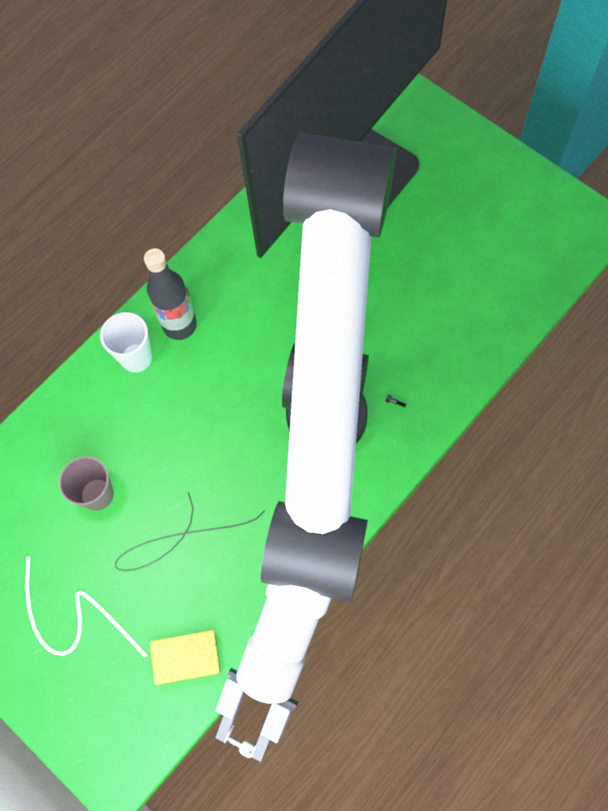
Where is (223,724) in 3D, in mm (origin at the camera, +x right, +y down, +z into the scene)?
(-103, 408, 1166)

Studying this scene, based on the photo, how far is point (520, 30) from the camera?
2641 mm

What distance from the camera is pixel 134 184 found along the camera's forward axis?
2506 millimetres

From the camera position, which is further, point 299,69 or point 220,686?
point 220,686

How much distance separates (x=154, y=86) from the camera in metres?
2.617

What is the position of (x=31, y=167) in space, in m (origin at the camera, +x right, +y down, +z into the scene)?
(-0.760, -0.663, 2.537)

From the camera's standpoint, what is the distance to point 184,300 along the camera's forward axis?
145.0cm

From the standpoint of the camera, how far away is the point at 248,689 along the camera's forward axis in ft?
3.654

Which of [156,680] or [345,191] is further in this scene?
[156,680]

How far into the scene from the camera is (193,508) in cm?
144.9

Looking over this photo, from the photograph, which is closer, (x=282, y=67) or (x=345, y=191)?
(x=345, y=191)

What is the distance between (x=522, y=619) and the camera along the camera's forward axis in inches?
81.53

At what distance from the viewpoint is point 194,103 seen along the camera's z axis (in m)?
2.592

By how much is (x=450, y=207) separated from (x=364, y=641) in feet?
3.283

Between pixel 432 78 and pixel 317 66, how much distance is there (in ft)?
4.796

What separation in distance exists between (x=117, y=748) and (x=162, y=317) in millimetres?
662

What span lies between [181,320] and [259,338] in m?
0.140
